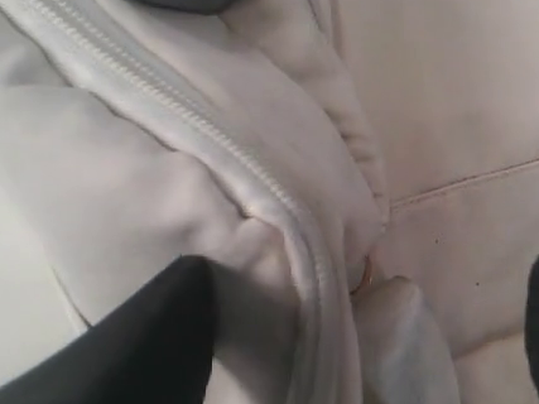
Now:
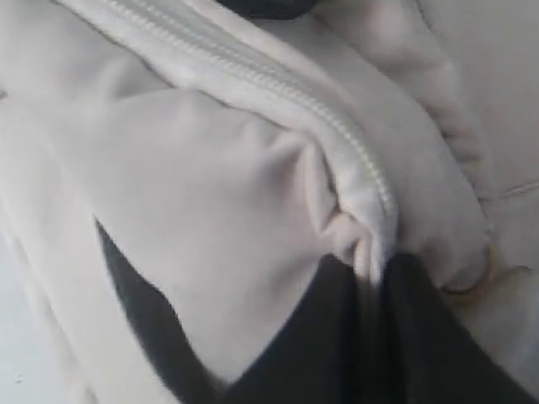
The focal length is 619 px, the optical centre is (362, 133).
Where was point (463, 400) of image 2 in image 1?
on the gripper
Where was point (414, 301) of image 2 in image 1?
on the gripper
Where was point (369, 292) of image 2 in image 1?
on the gripper
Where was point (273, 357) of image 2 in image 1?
on the gripper
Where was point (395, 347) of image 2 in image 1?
on the gripper
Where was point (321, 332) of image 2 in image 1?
on the gripper
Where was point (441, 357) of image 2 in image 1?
on the gripper
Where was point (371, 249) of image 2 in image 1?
moved
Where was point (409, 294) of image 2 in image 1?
on the gripper
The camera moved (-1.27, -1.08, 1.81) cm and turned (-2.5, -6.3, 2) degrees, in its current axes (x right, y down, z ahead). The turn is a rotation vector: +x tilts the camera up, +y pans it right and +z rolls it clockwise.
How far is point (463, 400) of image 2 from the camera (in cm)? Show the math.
Same point in image 1: it moves with the camera, so can't triangulate
Estimated depth ~ 7.1 cm
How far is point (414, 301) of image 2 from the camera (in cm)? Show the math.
Same point in image 1: it moves with the camera, so can't triangulate
Estimated depth ~ 9.6 cm
